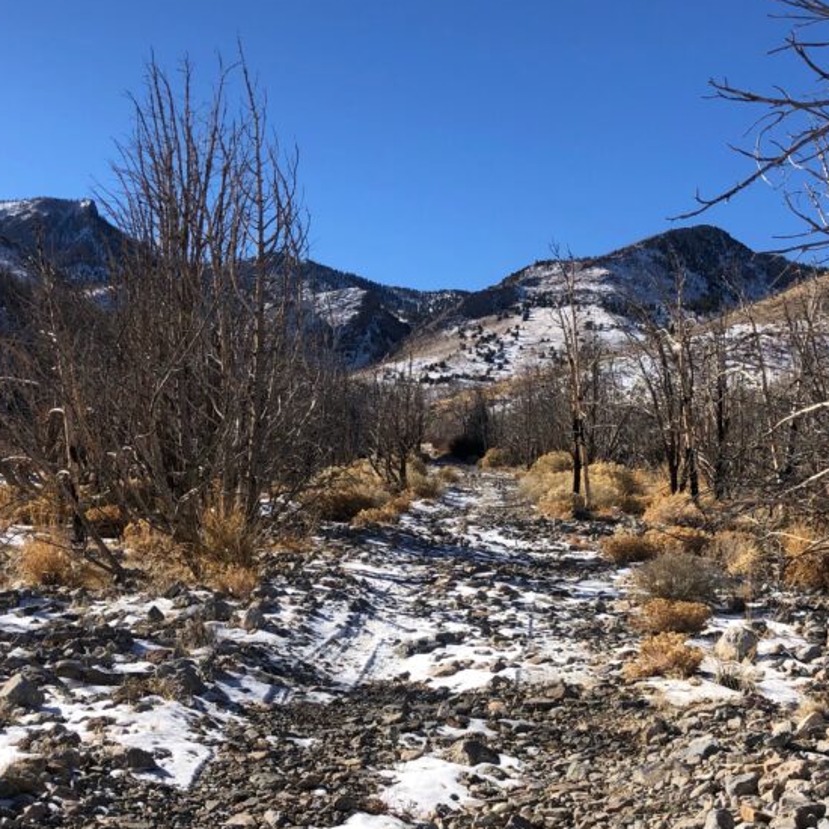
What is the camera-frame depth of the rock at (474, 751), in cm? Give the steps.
Edge pixels: (450, 756), (498, 751)
Real size parallel to the image plane ≈ 28.7 cm
Size in the image = √((498 − 450)² + (756 − 751)²) = 48 px
Focal length ≈ 890 px
Distance from the camera = focal length × real size ÷ size in the image = 890 × 28.7 ÷ 48 = 532.1 cm
